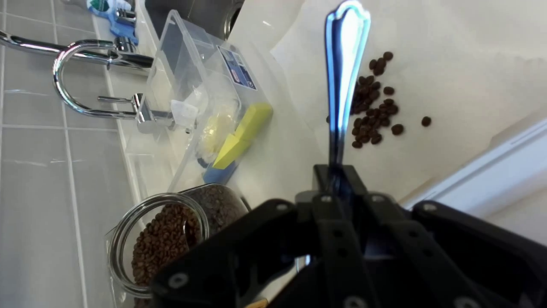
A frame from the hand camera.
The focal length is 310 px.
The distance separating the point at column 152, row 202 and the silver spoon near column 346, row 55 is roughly 35.3 cm.
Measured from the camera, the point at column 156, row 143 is 73.8 cm away.
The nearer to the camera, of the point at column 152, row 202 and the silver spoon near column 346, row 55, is the silver spoon near column 346, row 55.
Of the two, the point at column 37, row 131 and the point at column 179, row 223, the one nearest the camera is the point at column 179, row 223.
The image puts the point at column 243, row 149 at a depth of 49.0 cm.
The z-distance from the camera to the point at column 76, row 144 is 74.7 cm.
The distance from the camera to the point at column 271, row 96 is 45.7 cm.
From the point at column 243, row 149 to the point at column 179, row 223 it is 14.4 cm.
